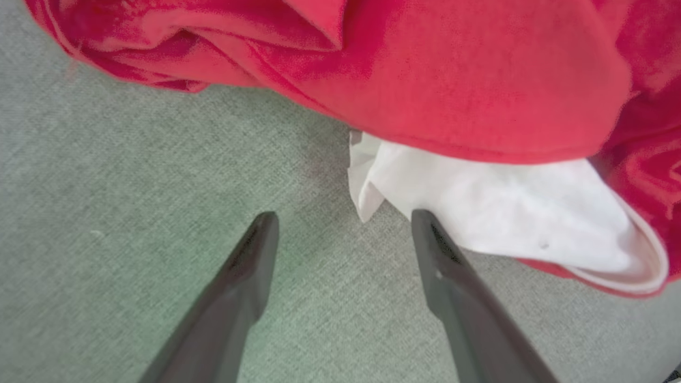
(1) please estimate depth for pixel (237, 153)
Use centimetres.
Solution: Around 13.7 centimetres.
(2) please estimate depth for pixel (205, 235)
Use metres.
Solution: Around 0.140 metres.
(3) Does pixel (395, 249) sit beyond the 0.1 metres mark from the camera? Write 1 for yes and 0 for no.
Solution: 1
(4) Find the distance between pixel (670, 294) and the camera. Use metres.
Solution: Around 0.182 metres.
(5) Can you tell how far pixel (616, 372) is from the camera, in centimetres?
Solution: Around 18.6 centimetres.
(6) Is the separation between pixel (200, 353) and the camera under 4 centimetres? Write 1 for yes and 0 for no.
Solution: 0
